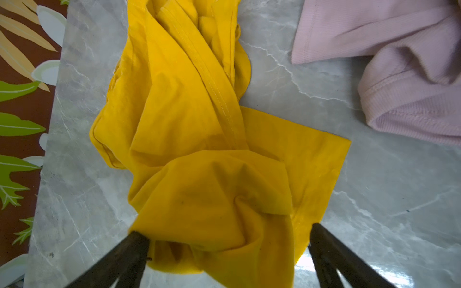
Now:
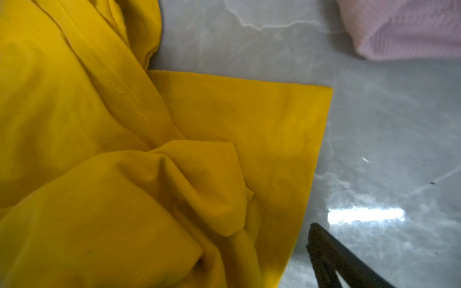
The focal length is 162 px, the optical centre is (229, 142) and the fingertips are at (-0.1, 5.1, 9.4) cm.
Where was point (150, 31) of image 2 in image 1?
[242, 83]
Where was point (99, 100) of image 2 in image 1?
[216, 117]
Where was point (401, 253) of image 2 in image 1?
[385, 254]
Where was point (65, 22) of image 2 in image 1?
[205, 73]
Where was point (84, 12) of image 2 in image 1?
[216, 70]
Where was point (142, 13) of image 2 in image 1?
[240, 72]
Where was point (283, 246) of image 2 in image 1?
[306, 233]
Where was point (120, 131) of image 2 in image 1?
[221, 136]
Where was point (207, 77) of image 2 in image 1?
[273, 117]
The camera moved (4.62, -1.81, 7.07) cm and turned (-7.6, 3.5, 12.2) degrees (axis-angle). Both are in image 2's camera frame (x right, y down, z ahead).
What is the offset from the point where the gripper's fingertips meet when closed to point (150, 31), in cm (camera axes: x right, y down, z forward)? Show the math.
In image 1: (242, 83)
Lens distortion: small
With the camera's turn undone = (242, 83) rotated by (7.6, -3.5, -12.2) degrees = (217, 57)
Parallax in x = 217 - 150 = 67 px
Pixels from centre = 217 - 229 = -12 px
Depth = (focal length * move right - pixels from centre * move ahead) / parallax = (162 * 4.62 - (-12) * 7.07) / 67 = (748.44 - (-84.84)) / 67 = 833.28 / 67 = 12.4 cm
Right of the camera: about -6.1 cm
Down from the camera: about -8.0 cm
Offset = (right, down, depth) - fingertips = (-6.1, -8.0, 12.4) - (-0.1, 5.1, 9.4) = (-6.0, -13.1, 3.0) cm
Between the fingers? no
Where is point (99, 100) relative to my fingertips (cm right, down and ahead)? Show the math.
In image 1: (216, 117)
Lens distortion: small
With the camera's turn undone = (216, 117) rotated by (7.6, -3.5, -12.2) degrees = (198, 99)
Parallax in x = 198 - 99 = 99 px
Pixels from centre = 198 - 229 = -31 px
Depth = (focal length * move right - pixels from centre * move ahead) / parallax = (162 * 4.62 - (-31) * 7.07) / 99 = (748.44 - (-219.17)) / 99 = 967.61 / 99 = 9.8 cm
Right of the camera: about -7.9 cm
Down from the camera: about -2.3 cm
Offset = (right, down, depth) - fingertips = (-7.9, -2.3, 9.8) - (-0.1, 5.1, 9.4) = (-7.8, -7.4, 0.4) cm
Between the fingers? no
